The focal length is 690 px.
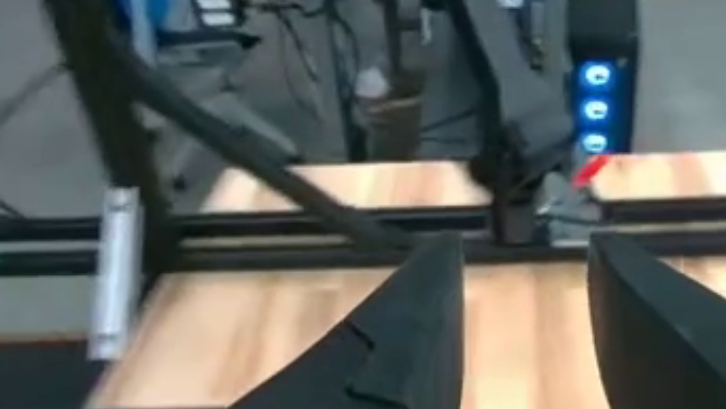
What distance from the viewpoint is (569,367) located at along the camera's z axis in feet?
1.875

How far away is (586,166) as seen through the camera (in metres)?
0.745

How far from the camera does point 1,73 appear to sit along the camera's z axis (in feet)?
11.880

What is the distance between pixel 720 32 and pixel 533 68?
2.925m

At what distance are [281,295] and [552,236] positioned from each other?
0.893 feet

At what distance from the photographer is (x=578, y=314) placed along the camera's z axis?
0.617 m

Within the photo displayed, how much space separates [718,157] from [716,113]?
1944 mm

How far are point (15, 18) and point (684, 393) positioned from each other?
15.855ft

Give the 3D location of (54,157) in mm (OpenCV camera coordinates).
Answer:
(-1181, -191, 2900)

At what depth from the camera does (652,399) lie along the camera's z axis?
0.256 feet

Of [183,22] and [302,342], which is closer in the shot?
[302,342]

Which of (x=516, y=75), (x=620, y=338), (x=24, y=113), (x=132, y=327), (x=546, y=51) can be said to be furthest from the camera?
(x=24, y=113)

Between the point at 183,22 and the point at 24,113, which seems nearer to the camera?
the point at 183,22

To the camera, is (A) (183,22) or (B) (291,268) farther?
(A) (183,22)

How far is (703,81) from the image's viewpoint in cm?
266.6

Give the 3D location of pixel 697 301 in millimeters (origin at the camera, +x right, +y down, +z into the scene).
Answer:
(39, 12, 77)

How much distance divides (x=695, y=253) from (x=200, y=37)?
152.9cm

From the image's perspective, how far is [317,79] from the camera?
187.2 cm

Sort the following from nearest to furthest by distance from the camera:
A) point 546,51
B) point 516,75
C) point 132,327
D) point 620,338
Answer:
point 620,338 < point 516,75 < point 132,327 < point 546,51

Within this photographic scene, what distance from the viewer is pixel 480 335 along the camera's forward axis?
618mm

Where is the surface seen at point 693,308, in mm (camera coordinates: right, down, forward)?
(37, 12, 75)

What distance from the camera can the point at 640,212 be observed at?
0.689 meters

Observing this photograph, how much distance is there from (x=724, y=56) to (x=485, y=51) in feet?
8.964
